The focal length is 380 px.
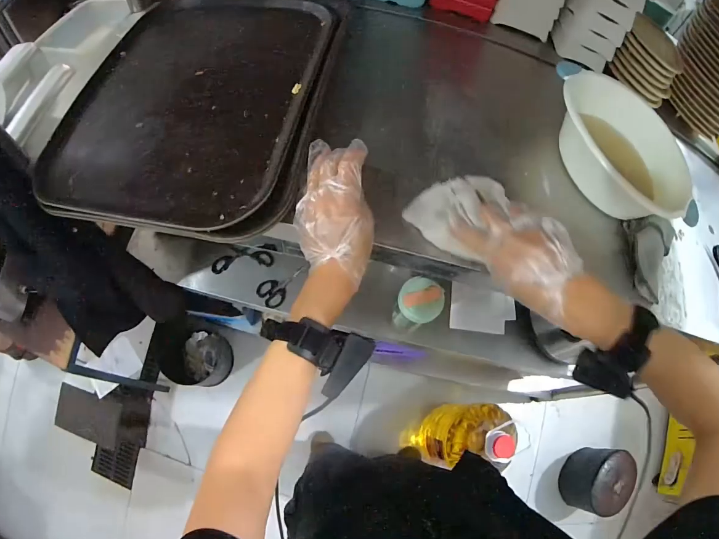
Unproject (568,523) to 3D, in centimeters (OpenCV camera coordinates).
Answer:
(85.8, 99.3, 108.4)

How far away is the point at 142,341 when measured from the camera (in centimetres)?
105.2

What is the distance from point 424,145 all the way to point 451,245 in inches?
5.90

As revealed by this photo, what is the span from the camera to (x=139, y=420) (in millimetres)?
1102

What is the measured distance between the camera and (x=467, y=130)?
0.48 m

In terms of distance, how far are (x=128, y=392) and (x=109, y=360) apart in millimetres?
128

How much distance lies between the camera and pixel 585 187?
45.9cm

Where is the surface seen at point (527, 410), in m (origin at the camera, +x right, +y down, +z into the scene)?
(0.711, 0.579, 1.398)

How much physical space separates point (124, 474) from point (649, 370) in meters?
1.57

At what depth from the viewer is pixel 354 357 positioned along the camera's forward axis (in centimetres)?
37.7

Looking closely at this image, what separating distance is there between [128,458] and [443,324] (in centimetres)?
120.4

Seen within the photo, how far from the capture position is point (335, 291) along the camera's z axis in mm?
367

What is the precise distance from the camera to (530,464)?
4.024ft

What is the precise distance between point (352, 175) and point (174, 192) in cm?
20.1

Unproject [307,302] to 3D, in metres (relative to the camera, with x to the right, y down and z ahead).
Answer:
(-0.051, 0.032, 0.365)

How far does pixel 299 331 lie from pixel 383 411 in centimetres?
98.6

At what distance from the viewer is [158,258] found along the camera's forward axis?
0.82 meters

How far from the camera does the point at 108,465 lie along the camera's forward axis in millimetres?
1061
